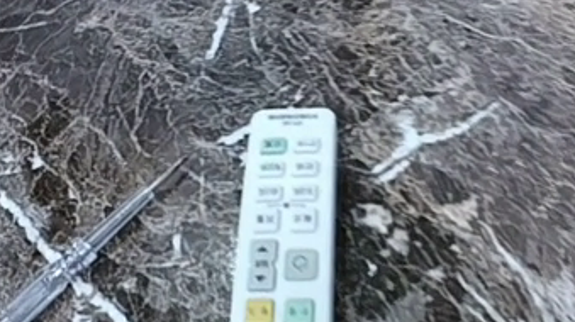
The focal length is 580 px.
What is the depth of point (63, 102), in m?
0.273
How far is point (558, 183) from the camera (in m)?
0.243
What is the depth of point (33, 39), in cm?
29.8
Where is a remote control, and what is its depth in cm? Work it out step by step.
Pixel: (284, 295)
Edge pixels: (231, 295), (333, 299)
Span in pixels = sqrt((333 - 231)^2 + (299 - 295)^2) = 102 px
Actual span: about 3.6 cm
Distance from the camera = focal length * actual span / span in pixels = 580 * 3.6 / 102 = 20.5 cm
